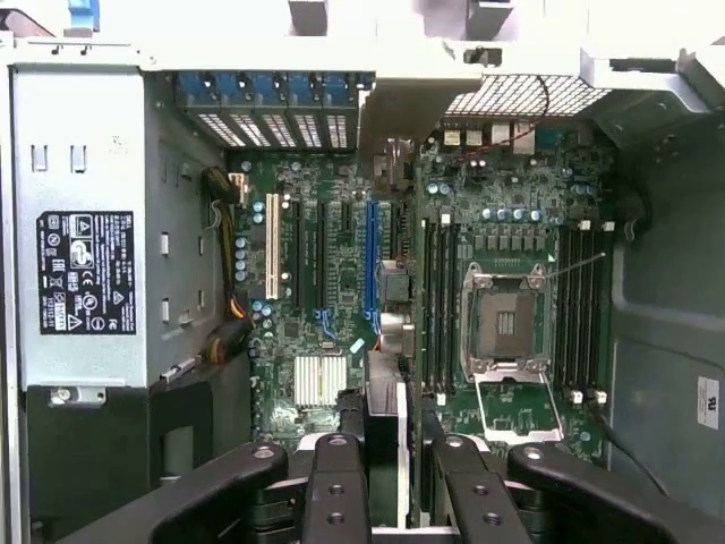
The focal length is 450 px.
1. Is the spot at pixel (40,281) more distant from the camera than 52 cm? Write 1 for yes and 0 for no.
0
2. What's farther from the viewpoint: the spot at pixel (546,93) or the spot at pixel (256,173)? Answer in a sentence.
The spot at pixel (256,173) is further.
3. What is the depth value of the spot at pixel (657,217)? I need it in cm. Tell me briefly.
Roughly 32.8 cm.
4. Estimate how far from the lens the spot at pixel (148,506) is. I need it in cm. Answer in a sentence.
It's roughly 8.0 cm from the lens.
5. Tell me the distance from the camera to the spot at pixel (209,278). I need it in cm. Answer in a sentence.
The spot at pixel (209,278) sits about 33.6 cm away.
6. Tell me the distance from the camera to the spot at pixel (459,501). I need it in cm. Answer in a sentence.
It's 8.2 cm away.
